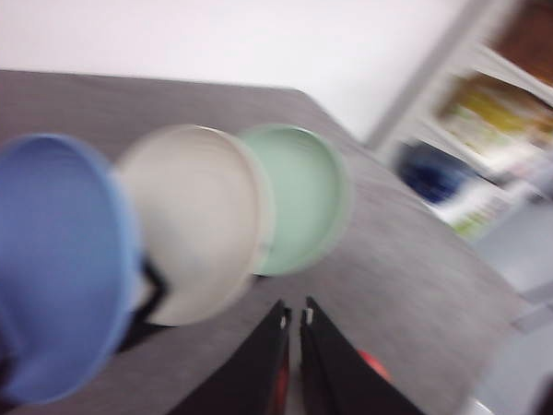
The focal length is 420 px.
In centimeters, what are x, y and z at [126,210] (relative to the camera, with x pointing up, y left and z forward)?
(-0.2, 11.0, 31.6)

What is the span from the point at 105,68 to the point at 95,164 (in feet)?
1.838

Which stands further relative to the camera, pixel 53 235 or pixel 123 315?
pixel 53 235

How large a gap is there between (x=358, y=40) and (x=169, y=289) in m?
1.092

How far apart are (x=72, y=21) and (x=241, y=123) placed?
355mm

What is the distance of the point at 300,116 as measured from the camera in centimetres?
109.6

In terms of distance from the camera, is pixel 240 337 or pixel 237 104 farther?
pixel 237 104

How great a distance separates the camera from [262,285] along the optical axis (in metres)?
0.576

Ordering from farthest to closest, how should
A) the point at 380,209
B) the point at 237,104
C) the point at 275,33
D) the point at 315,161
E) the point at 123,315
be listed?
1. the point at 275,33
2. the point at 237,104
3. the point at 380,209
4. the point at 315,161
5. the point at 123,315

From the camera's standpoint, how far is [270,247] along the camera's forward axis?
22.06 inches

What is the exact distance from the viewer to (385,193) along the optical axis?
37.57 inches

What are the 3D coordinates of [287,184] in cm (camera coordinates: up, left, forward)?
(3.2, -1.5, 58.9)

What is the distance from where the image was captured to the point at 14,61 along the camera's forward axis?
2.179ft

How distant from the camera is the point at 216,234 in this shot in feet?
1.474

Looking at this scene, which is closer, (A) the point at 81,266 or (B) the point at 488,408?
(A) the point at 81,266

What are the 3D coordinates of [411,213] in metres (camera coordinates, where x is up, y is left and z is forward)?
(-0.014, -0.305, 0.935)

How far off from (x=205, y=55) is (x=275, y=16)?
0.662 ft

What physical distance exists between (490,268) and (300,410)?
0.634 metres

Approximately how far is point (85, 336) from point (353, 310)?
38.9cm

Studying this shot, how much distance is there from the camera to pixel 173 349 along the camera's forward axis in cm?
44.9

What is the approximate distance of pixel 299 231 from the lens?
22.04 inches

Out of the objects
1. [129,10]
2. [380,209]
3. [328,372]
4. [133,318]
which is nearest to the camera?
[328,372]

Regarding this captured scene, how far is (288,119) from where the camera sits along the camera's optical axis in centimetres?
104.1
